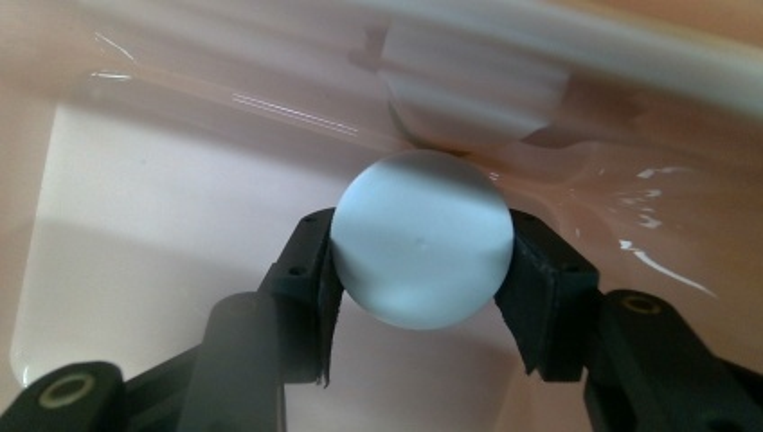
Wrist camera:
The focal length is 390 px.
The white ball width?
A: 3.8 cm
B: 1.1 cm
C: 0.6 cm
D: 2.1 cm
A: 3.8 cm
